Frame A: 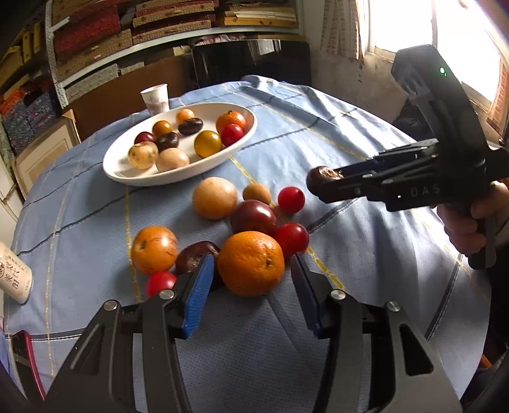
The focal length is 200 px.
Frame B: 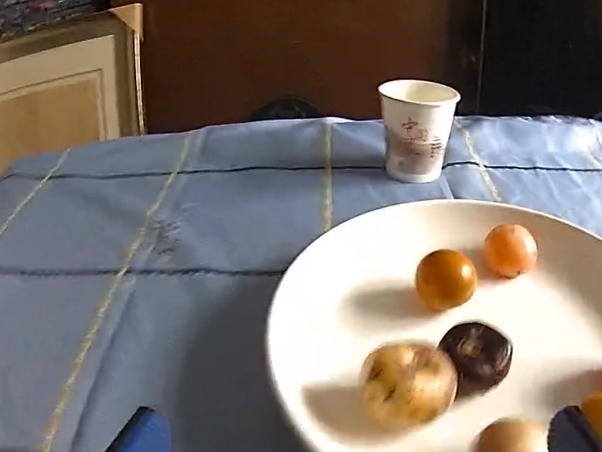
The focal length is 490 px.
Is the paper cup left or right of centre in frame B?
Right.
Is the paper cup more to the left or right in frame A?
Left.
